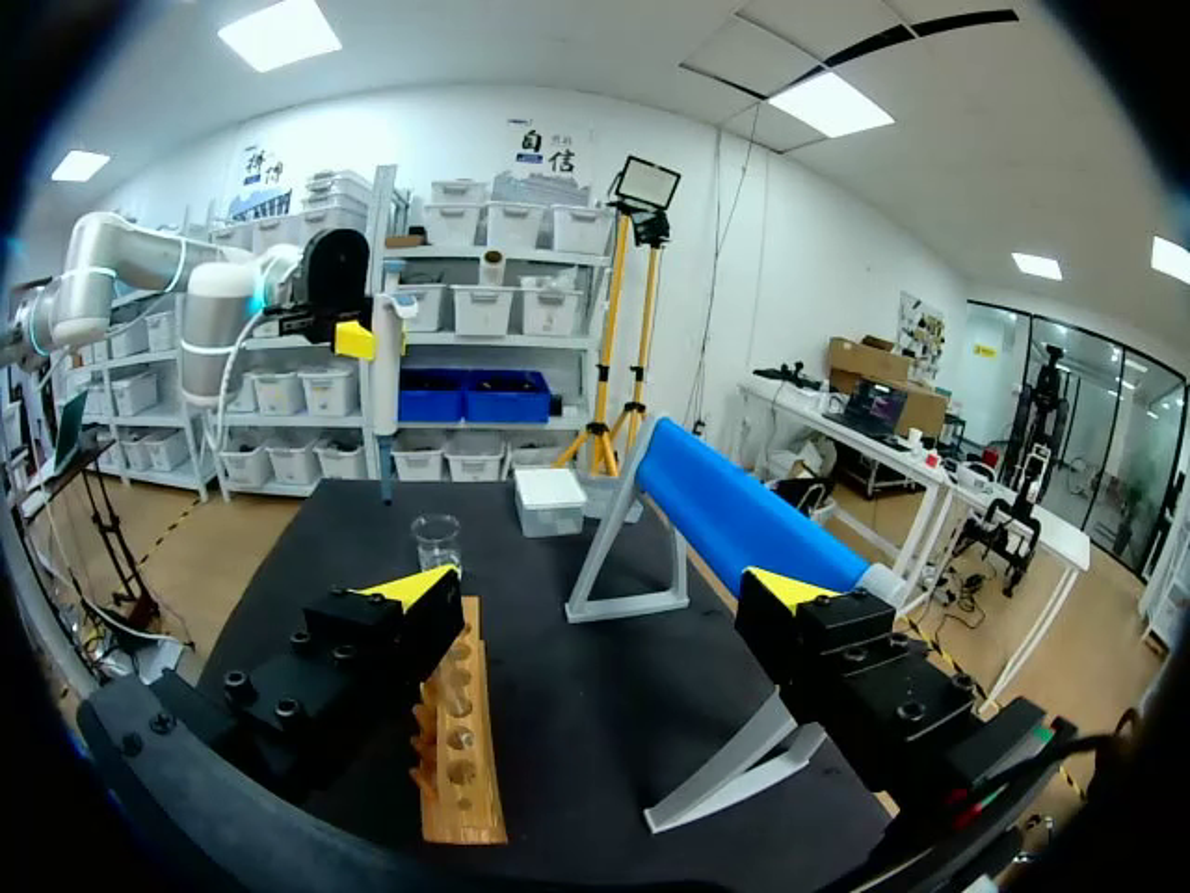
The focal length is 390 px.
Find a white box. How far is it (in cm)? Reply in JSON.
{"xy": [551, 501], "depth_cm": 61.8}
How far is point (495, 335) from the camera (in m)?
1.735
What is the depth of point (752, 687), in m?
0.353
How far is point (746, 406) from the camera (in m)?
2.660
